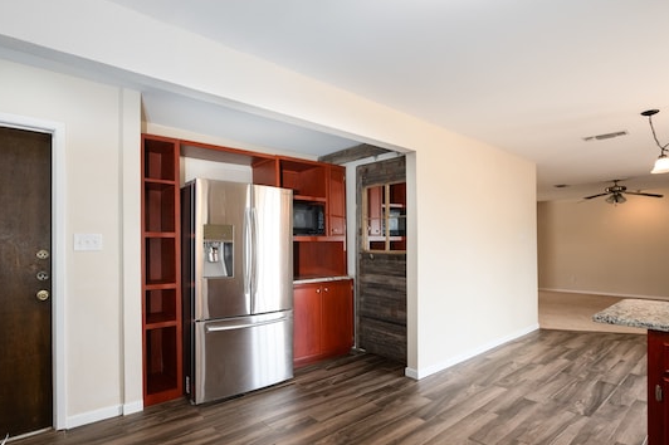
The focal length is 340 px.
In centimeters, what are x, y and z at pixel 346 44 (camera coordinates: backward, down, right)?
(-214, -107, 6)

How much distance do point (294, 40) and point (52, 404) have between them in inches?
114

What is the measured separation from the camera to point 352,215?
14.0 ft

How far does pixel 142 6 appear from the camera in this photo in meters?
1.74

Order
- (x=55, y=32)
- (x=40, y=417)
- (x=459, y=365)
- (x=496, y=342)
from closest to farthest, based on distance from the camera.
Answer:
(x=55, y=32) < (x=40, y=417) < (x=459, y=365) < (x=496, y=342)

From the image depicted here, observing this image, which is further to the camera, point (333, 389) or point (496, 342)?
point (496, 342)

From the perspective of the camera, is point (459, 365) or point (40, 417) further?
point (459, 365)

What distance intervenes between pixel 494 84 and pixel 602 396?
9.00ft

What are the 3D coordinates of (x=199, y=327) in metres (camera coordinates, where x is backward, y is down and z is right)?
(-2.69, 0.86, -1.11)

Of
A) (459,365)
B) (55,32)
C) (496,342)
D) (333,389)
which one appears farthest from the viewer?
(496,342)

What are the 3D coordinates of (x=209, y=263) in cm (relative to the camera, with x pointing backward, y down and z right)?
(-282, 35, -106)

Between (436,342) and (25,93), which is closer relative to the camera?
(25,93)

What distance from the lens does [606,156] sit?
5010 mm

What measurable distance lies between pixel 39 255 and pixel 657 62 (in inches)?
171

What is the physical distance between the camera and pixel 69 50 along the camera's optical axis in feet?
5.07

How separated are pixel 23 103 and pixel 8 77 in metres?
0.16

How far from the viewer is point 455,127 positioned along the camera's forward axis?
3.73 m

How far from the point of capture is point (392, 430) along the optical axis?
2344 millimetres

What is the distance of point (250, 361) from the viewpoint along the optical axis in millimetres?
2912

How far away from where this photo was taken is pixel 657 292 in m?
7.96

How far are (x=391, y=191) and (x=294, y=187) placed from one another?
3.99 ft

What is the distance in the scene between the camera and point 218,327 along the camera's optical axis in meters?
2.76

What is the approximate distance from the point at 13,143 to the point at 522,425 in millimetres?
4031
